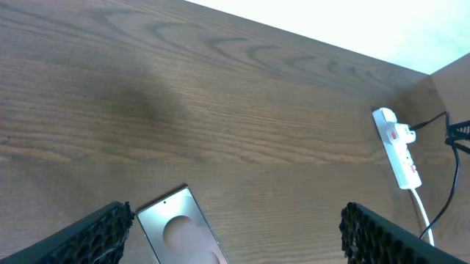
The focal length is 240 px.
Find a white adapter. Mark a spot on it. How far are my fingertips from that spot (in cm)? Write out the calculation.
Where the fingertips would meet: pixel (234, 216), depth ≈ 9.5 cm
White adapter: pixel (397, 136), depth ≈ 55.0 cm
Ahead = object depth − fingertip depth = 55.0 − 9.5 = 45.5 cm
Right of the fingertips ≈ 37.4 cm
Down from the fingertips ≈ -2.6 cm
Straight-line distance = √(ahead² + right² + down²) = √(45.5² + 37.4² + (-2.6)²) = 59.0 cm
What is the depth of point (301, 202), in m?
0.424
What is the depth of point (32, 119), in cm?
29.7
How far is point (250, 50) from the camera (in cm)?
52.0
